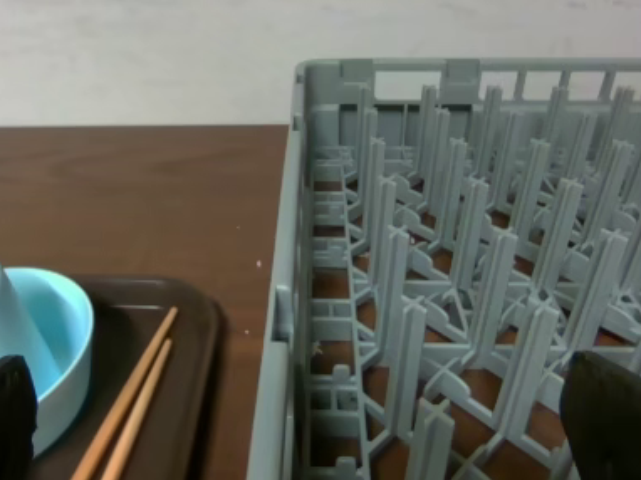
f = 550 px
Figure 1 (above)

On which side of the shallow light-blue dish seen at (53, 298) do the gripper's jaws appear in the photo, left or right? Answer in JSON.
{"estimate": "right"}
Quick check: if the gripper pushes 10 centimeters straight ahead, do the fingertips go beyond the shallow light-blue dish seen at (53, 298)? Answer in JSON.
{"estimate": false}
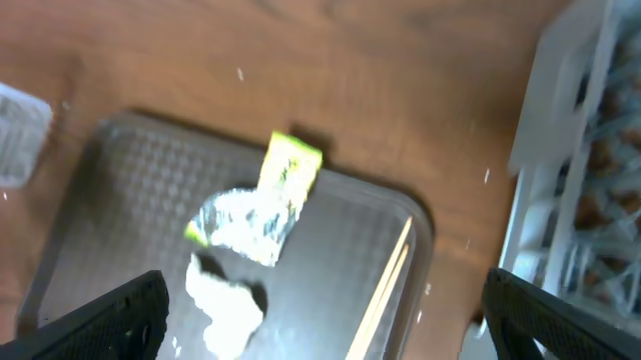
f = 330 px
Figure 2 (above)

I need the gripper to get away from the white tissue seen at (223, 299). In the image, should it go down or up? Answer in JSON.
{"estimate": "up"}
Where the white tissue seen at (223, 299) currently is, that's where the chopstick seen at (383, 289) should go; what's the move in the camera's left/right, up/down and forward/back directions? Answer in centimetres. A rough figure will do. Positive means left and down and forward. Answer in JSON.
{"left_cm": 16, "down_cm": 1, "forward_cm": 1}
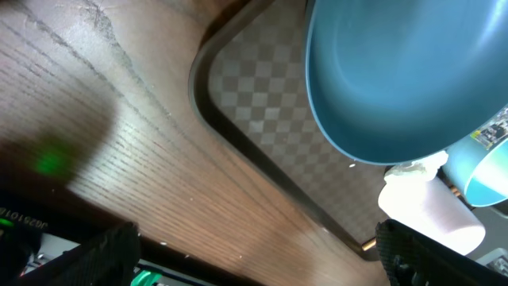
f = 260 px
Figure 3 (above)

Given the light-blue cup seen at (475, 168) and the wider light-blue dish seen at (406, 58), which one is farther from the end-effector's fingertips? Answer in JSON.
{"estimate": "light-blue cup"}
